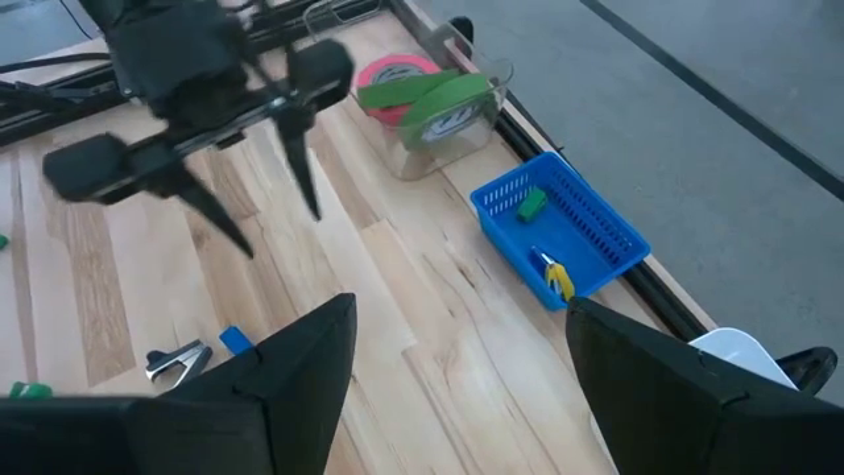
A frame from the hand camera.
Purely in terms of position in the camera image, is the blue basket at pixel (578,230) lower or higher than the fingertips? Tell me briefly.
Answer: In the camera image, the blue basket at pixel (578,230) appears higher than the fingertips.
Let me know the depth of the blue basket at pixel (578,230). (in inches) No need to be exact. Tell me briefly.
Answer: Its depth is about 19 inches.
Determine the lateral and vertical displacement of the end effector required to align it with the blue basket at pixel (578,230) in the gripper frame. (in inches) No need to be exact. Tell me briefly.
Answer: The gripper should go 6 inches right and 4 inches down.
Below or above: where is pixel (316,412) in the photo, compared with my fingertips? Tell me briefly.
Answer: In the photo, pixel (316,412) is below the fingertips.
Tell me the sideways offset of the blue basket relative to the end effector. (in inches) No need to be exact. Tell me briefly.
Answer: 6 inches right, approximately.
